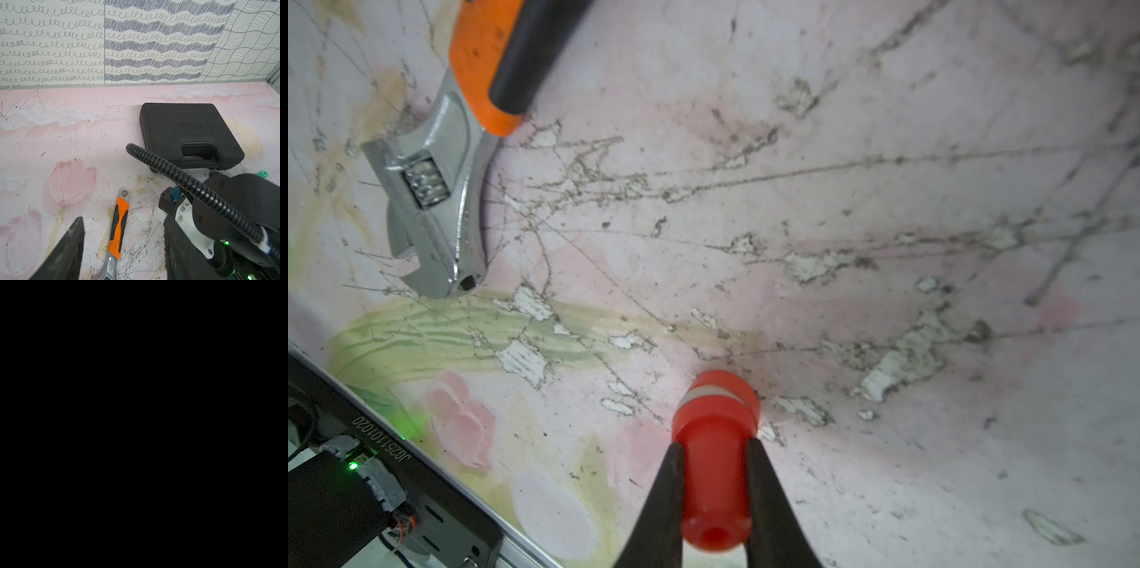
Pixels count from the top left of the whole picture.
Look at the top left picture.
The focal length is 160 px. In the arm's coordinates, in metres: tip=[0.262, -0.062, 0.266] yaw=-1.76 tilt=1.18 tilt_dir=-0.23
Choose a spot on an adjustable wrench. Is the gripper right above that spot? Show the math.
Adjustable wrench: pixel (117, 240)
Where the gripper would land: (112, 260)
Error right in the picture ≈ 0.010 m
Error up in the picture ≈ 0.029 m
Picture right, in the arm's axes = (cos(yaw), sin(yaw)) = (cos(-1.76), sin(-1.76)) = (-0.188, -0.982)
Picture up, in the arm's axes = (-sin(yaw), cos(yaw)) = (0.982, -0.188)
Move = error right × picture right + error up × picture up = 0.010 × (-0.188, -0.982) + 0.029 × (0.982, -0.188) = (0.027, -0.015) m
Goal = tip + move = (0.262, -0.062) + (0.027, -0.015) = (0.289, -0.077) m
Length of the move = √(0.027² + (-0.015)²) = 0.031 m
Lined up (within 0.02 m)? 0.031 ≥ 0.02, so no
